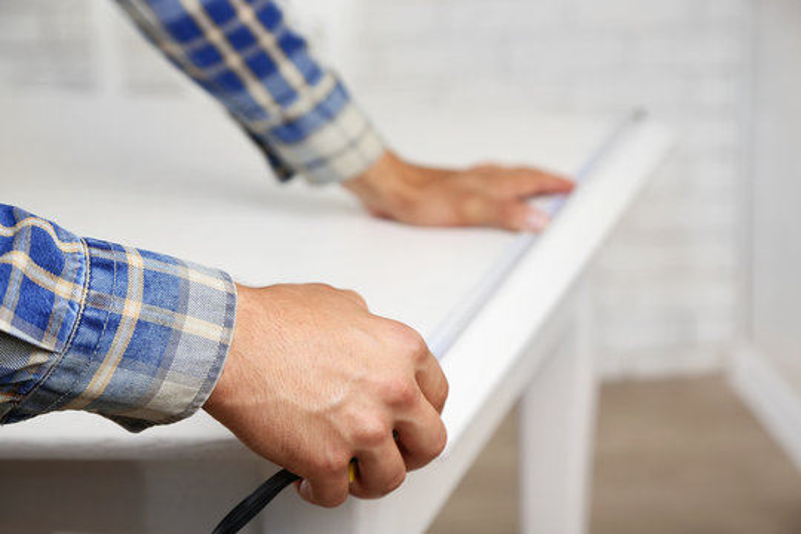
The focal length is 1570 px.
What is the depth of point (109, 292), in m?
0.69
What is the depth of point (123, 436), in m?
0.75
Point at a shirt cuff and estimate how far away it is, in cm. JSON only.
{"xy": [141, 340], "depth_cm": 69.4}
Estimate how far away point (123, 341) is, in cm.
68.9
